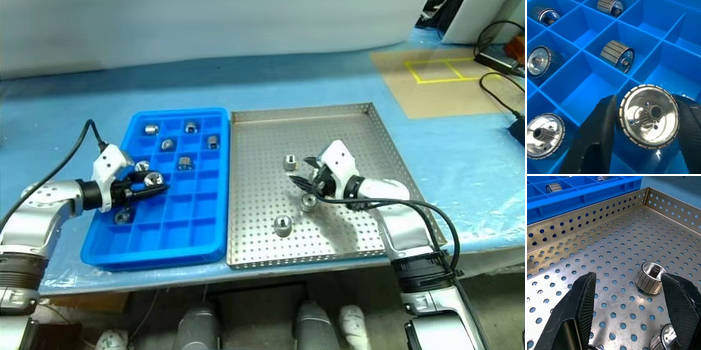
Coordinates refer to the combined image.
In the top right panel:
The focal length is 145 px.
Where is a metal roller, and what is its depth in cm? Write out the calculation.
Position in the image: (648, 115)
Edges: (648, 84), (648, 148)
Span in pixels = 148 - 84 = 64 px
Physical span: about 3.9 cm
Distance = focal length * physical span / span in pixels = 145 * 3.9 / 64 = 8.8 cm
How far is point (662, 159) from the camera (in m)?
0.107
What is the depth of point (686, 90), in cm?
14.2
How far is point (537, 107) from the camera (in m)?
0.124
